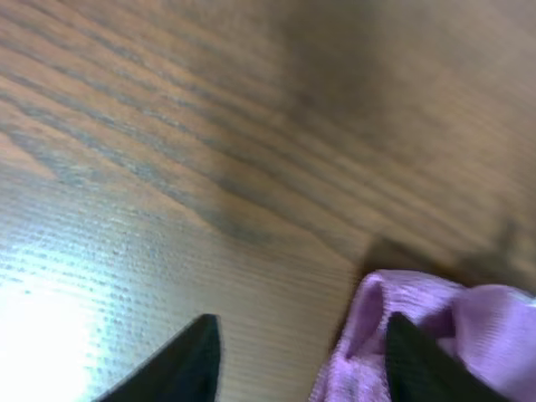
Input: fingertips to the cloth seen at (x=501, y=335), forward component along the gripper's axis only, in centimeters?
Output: 6.2 centimeters
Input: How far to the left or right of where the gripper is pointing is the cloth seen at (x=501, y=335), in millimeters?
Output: 105 millimeters to the right
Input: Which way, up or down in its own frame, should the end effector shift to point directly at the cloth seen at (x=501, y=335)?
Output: down
